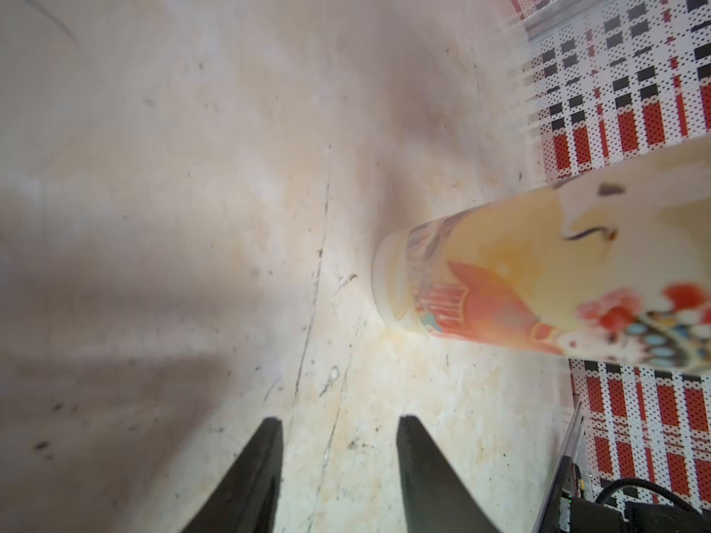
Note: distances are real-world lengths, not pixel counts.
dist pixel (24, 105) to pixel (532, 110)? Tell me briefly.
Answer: approx 69.6 cm
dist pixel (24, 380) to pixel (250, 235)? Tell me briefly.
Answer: approx 7.4 cm
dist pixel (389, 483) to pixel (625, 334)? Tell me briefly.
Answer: approx 13.5 cm
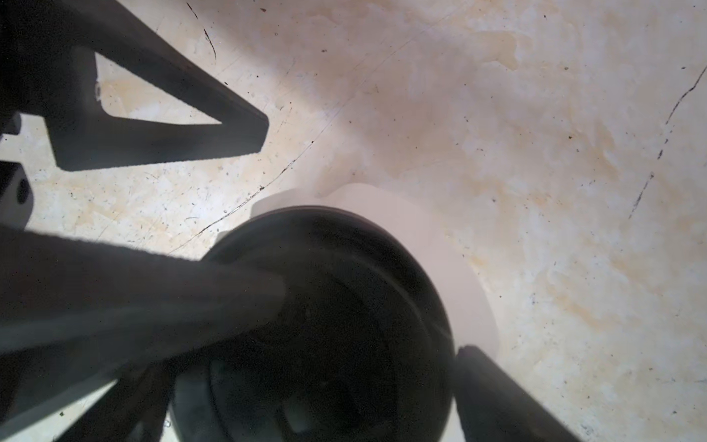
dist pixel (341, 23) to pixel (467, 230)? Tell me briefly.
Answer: approx 19.4 cm
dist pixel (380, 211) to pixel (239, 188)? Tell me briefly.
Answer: approx 11.9 cm
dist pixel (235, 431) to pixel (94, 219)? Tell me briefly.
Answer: approx 24.1 cm
